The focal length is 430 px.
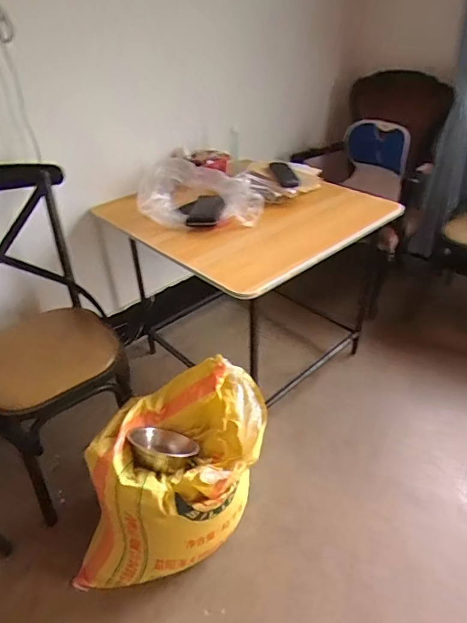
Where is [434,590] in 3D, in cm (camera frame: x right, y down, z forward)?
(51.1, 70.7, 108.7)

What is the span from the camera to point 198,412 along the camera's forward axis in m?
1.129

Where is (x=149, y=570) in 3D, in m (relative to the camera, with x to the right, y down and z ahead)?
(-0.207, 0.640, 1.059)

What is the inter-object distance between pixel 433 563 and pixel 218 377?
75.9 cm

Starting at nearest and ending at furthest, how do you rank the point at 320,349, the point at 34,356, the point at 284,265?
the point at 34,356
the point at 284,265
the point at 320,349

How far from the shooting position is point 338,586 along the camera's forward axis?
1.087 meters

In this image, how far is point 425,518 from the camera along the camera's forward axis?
48.85 inches

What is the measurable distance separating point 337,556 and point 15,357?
1029 mm

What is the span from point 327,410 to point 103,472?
2.752ft

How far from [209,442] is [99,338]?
1.431 feet

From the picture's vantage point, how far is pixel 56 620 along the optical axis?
0.983 meters

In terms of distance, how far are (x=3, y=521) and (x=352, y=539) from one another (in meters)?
0.963

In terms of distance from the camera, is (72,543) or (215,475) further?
(72,543)

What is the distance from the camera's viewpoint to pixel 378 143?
5.799ft

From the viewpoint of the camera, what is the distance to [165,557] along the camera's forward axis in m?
1.048

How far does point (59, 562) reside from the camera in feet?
3.984

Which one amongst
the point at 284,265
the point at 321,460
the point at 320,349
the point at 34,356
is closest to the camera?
the point at 34,356

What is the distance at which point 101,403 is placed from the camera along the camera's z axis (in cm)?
143.4

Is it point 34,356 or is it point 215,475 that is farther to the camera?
point 34,356

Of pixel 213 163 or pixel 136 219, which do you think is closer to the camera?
pixel 136 219

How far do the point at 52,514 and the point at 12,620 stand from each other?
28.6 centimetres

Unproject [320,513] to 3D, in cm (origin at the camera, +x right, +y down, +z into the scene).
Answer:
(25.2, 58.3, 123.7)

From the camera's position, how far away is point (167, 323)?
71.42 inches
